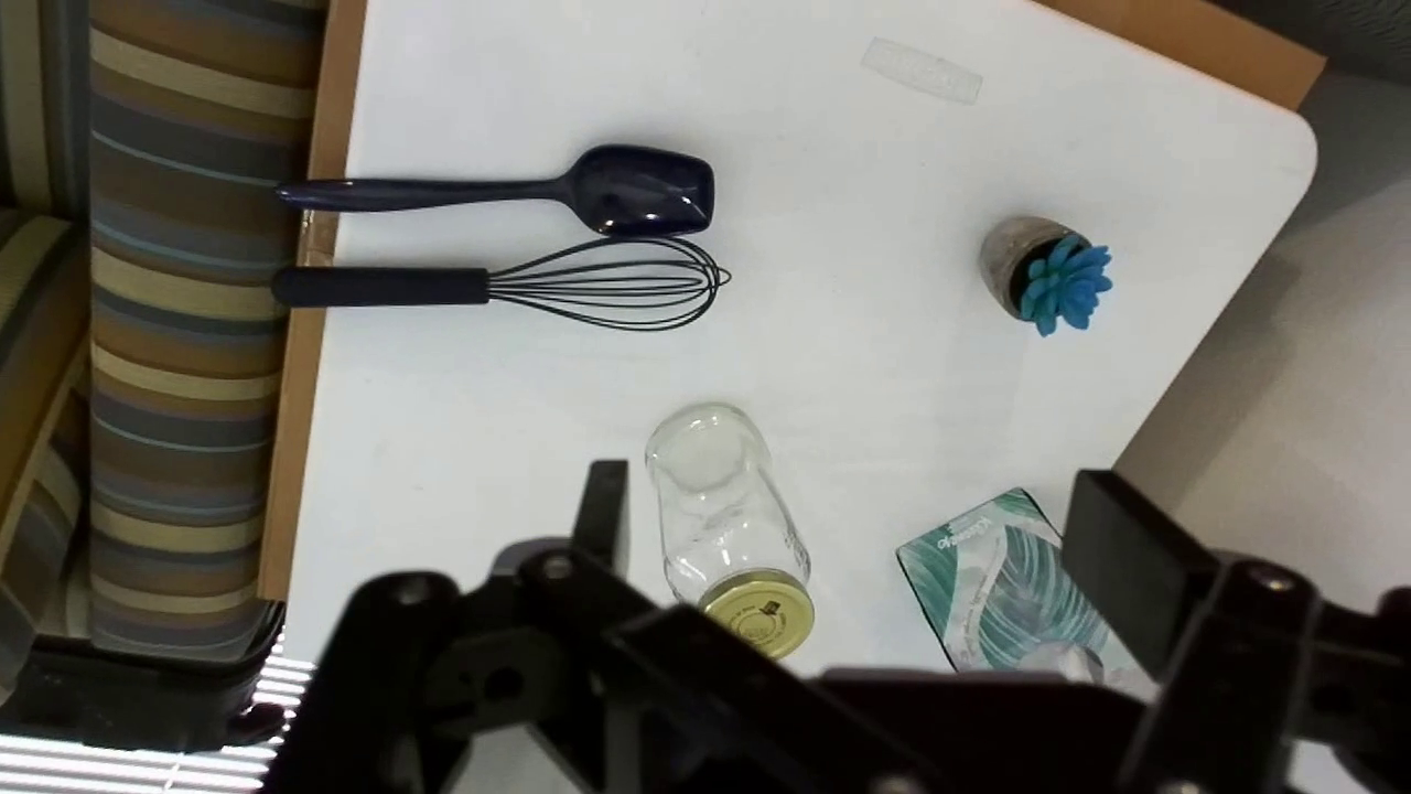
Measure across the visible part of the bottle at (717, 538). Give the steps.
Real span ≈ 7.9 cm
Edge pixels: (664, 559), (788, 511)
Span in pixels = √((788 - 664)² + (559 - 511)²) = 133 px
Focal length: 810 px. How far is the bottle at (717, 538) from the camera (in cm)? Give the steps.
Distance from the camera = focal length × real span / span in pixels = 810 × 7.9 / 133 = 48.1 cm
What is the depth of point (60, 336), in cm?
58.2
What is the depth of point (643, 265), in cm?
51.3
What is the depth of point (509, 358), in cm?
53.3
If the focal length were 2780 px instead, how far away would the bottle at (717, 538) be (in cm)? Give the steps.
Distance from the camera = focal length × real span / span in pixels = 2780 × 7.9 / 133 = 165.1 cm
